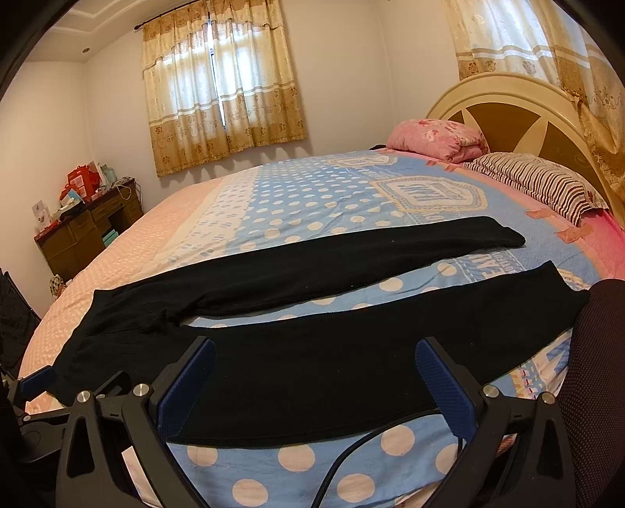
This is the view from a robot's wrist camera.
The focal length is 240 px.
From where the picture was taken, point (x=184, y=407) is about 0.2 ft away.
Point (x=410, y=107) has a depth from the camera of 5.4 ft.
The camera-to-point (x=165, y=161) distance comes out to 6.0 ft.
